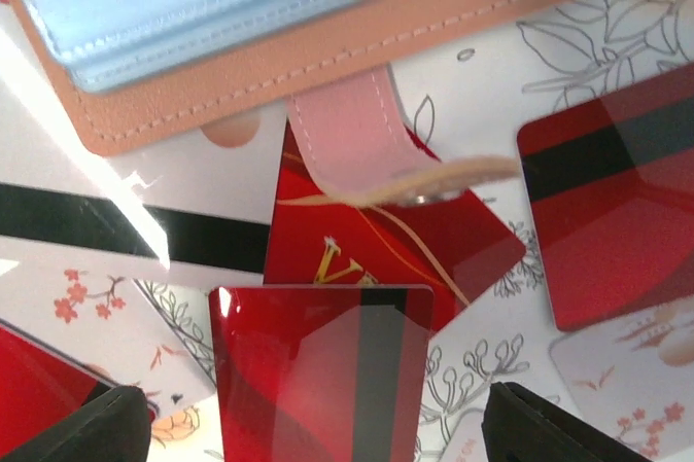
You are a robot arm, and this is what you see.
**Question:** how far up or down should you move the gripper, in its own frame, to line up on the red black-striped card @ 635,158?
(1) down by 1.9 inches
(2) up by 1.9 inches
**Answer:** 2

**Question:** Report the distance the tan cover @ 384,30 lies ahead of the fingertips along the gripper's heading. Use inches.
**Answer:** 0.7 inches

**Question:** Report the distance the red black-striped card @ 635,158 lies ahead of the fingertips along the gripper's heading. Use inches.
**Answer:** 1.0 inches

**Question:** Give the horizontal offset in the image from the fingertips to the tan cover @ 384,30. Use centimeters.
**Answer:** Right by 1.1 centimeters

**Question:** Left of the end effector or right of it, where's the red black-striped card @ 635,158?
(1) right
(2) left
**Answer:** 1

